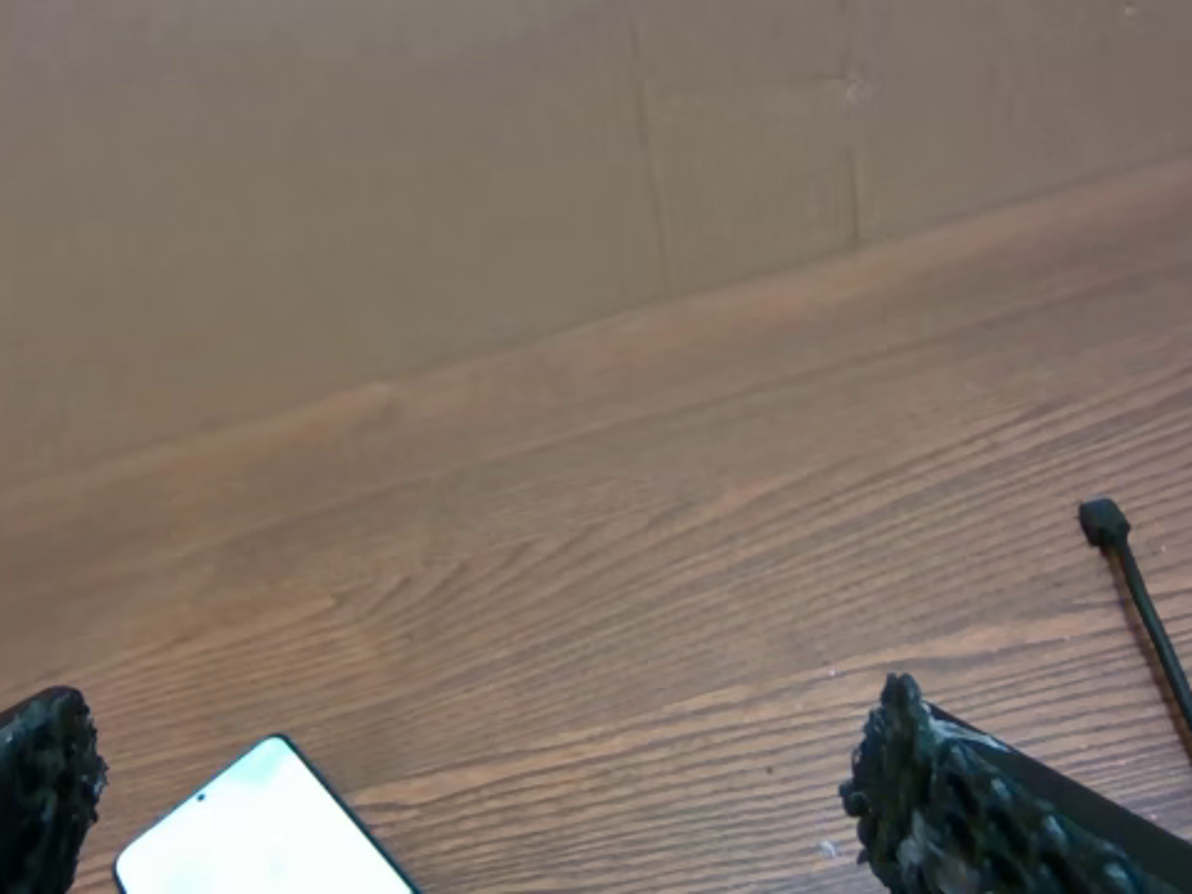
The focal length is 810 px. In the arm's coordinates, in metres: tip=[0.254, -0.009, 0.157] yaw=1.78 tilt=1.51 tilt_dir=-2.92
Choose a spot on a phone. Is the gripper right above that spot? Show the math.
Phone: at (259, 835)
Going straight down, the gripper lands: below the picture
Gap right in the picture ≈ -0.121 m
Gap up in the picture ≈ 0.110 m
Picture right, in the arm's axes = (cos(yaw), sin(yaw)) = (cos(1.78), sin(1.78)) = (-0.208, 0.978)
Picture up, in the arm's axes = (-sin(yaw), cos(yaw)) = (-0.978, -0.208)
Move = gap right × picture right + gap up × picture up = -0.121 × (-0.208, 0.978) + 0.110 × (-0.978, -0.208) = (-0.082, -0.141) m
Target = tip + move = (0.254, -0.009) + (-0.082, -0.141) = (0.172, -0.150) m
Distance to move = √((-0.082)² + (-0.141)²) = 0.163 m
Lined up (within 0.02 m)? 0.163 ≥ 0.02, so no
